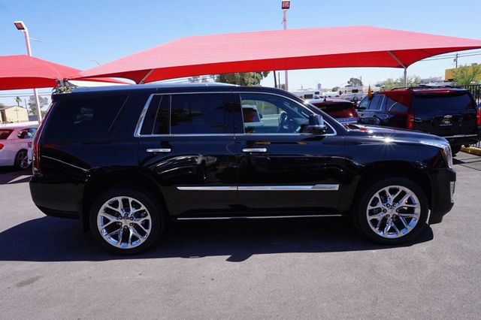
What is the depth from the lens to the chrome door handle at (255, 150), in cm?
339.3
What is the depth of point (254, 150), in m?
3.370
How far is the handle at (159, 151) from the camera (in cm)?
338.7
